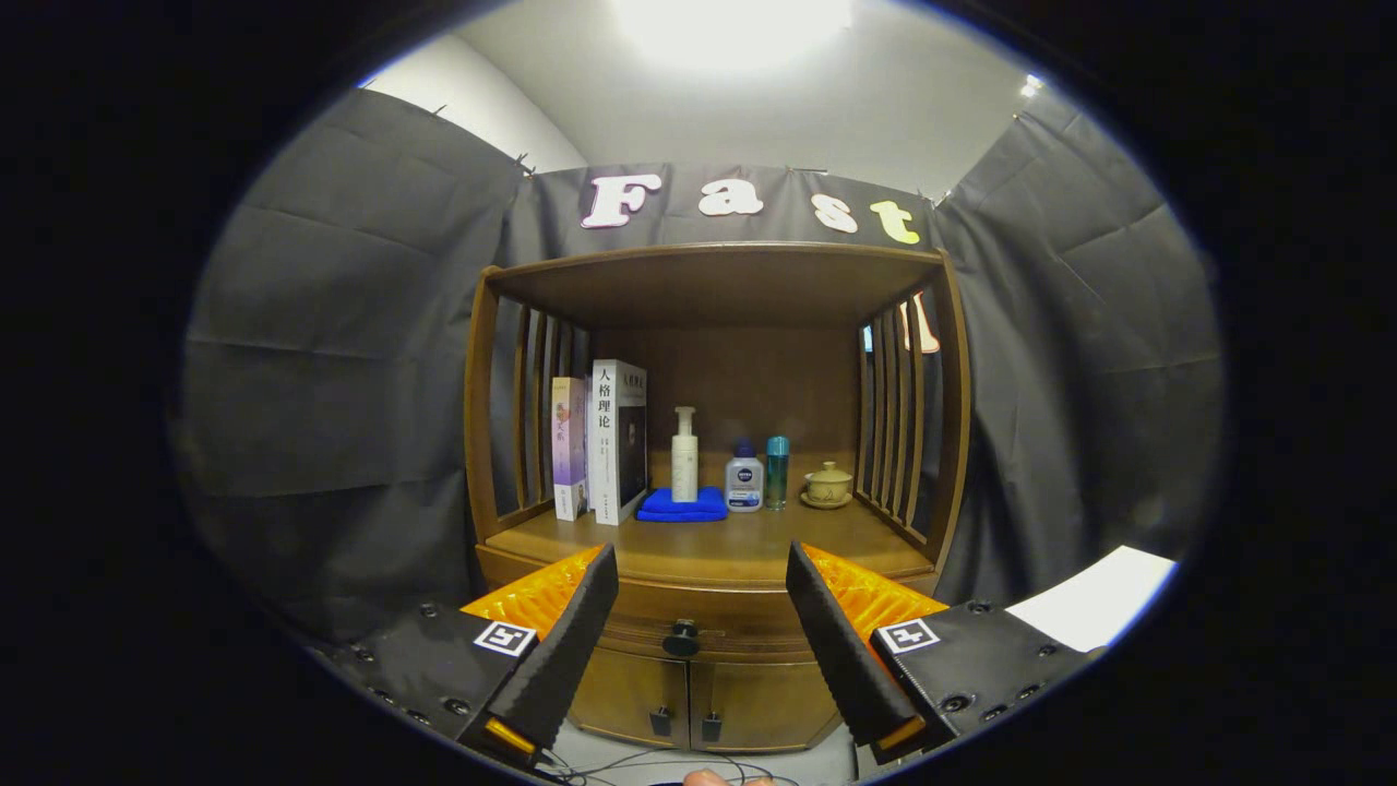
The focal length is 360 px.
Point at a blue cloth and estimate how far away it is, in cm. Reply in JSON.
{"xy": [661, 509], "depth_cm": 51.3}
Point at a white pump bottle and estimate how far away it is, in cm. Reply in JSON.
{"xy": [685, 443], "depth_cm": 58.0}
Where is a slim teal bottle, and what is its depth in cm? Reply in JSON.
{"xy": [778, 445], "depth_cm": 56.1}
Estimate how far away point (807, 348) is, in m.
0.669
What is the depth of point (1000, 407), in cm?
77.5
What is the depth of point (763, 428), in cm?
67.6
